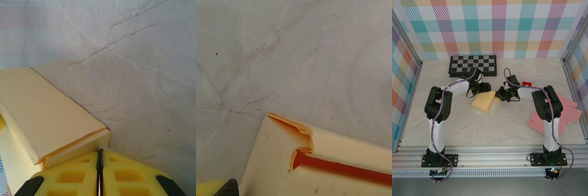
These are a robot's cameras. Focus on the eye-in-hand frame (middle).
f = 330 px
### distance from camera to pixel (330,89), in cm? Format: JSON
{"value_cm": 11.4}

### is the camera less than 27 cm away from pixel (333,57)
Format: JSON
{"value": true}

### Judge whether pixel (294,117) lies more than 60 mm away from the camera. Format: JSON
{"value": true}

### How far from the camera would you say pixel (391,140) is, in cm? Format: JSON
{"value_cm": 12.5}

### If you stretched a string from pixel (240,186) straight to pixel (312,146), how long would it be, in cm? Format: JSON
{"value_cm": 4.1}

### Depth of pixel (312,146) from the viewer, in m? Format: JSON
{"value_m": 0.078}

